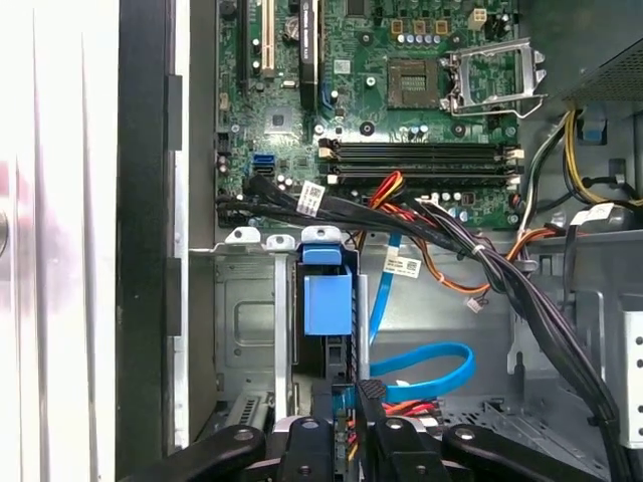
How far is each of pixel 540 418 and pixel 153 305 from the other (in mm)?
295

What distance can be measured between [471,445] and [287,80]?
0.953 feet

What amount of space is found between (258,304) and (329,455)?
237 mm

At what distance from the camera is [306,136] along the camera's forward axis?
318 millimetres

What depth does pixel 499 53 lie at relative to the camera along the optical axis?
1.066 ft

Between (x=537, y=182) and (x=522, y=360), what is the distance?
0.143m

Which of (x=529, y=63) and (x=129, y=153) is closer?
(x=129, y=153)

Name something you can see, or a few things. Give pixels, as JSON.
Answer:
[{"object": "flat blue wire", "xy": [459, 374]}]

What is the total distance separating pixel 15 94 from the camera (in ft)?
1.074

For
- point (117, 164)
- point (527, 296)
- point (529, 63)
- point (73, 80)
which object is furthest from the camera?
point (73, 80)

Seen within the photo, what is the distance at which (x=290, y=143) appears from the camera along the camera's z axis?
0.317 metres

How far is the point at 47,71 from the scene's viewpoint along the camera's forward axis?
0.329 metres

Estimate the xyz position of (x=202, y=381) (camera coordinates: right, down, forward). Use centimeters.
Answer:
(-7.8, 9.1, 26.7)

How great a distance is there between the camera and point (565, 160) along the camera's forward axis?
0.307 metres

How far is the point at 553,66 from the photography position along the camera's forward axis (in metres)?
0.289

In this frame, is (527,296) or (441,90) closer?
(527,296)

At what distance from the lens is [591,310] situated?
24.7cm

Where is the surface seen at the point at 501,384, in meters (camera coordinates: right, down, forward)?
(0.153, 0.116, 0.332)
